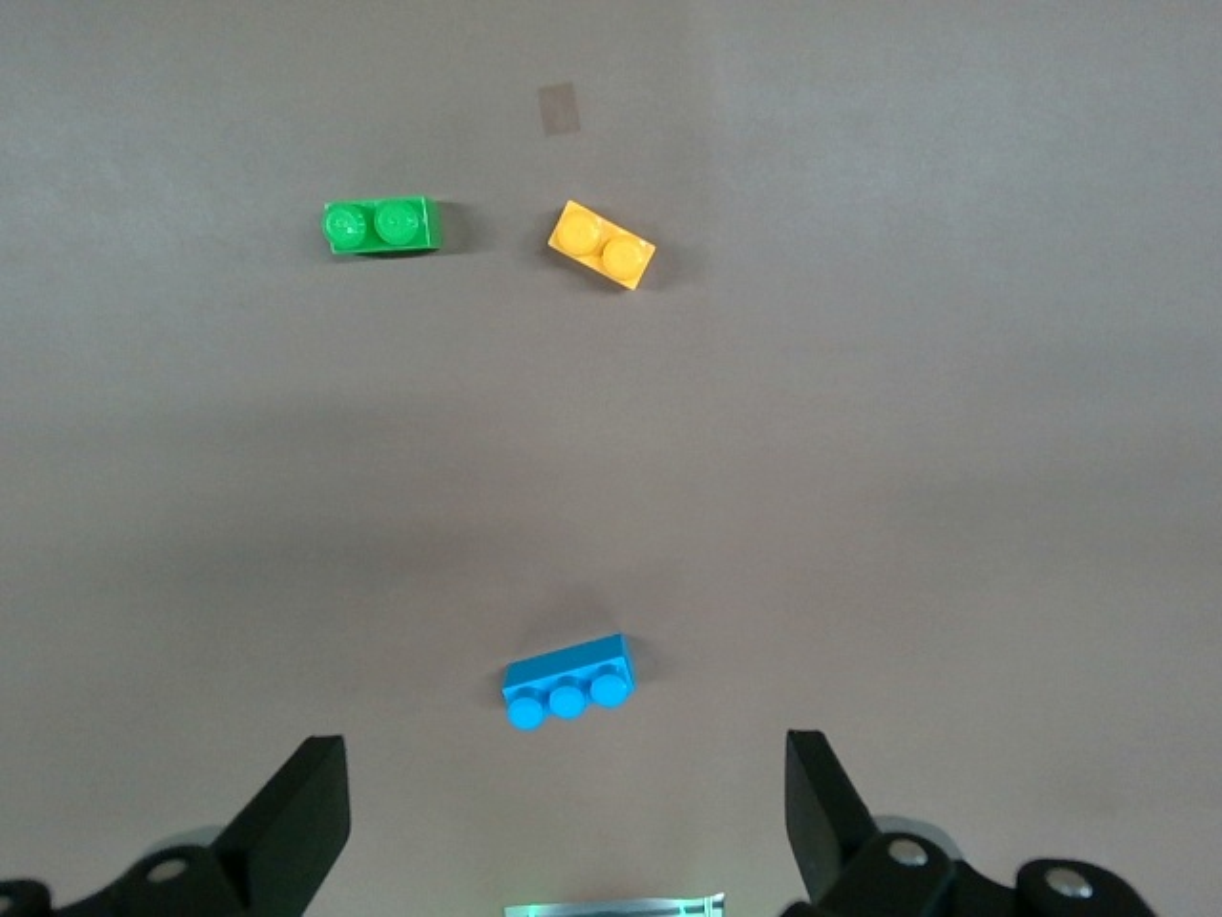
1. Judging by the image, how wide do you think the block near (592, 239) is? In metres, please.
0.030 m
